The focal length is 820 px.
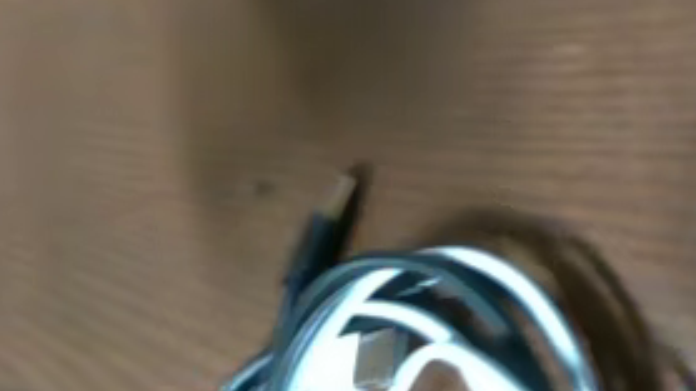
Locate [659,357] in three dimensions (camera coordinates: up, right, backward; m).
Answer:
(-0.031, 0.060, -0.149)

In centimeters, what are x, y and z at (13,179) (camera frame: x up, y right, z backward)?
(0.7, -15.5, -40.8)

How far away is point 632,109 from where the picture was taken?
0.166m

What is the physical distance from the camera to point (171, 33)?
326 mm

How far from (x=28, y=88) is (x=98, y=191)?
0.363 ft

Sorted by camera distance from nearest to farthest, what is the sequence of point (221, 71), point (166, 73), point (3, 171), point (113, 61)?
point (221, 71)
point (166, 73)
point (113, 61)
point (3, 171)

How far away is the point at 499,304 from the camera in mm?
160

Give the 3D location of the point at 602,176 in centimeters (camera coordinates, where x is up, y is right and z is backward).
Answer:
(0.4, 5.4, -16.8)

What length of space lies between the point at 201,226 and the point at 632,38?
0.159m

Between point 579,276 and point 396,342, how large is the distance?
44 mm

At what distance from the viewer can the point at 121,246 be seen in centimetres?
31.5

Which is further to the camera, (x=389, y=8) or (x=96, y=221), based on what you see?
(x=96, y=221)

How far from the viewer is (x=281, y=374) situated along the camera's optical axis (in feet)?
0.607

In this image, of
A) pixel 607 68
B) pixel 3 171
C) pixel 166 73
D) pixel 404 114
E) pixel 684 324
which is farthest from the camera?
pixel 3 171

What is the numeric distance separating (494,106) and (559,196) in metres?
0.032

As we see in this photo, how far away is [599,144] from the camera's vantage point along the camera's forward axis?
0.558 feet

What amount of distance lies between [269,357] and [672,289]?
0.099 m

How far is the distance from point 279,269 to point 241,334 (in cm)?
2.4

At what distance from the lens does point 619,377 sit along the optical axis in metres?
0.154

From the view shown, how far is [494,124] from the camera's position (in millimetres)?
194

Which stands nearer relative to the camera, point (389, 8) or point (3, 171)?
point (389, 8)

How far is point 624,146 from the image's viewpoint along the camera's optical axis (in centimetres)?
16.6
